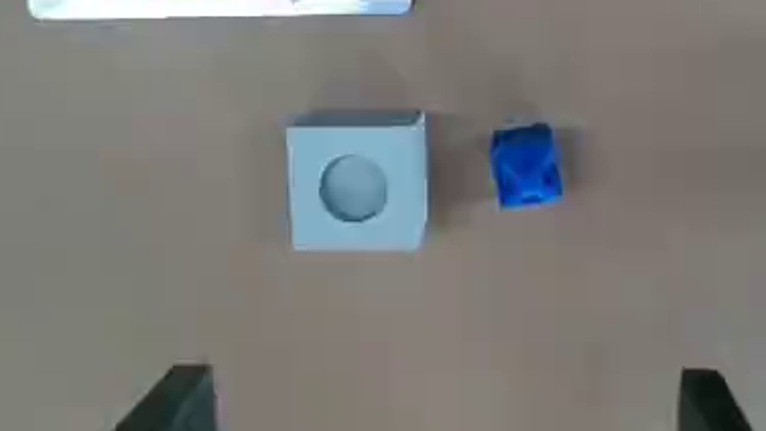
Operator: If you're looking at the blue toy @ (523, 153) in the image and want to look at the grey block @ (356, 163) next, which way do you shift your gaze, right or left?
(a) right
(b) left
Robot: b
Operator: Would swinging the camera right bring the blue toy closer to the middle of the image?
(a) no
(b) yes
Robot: b
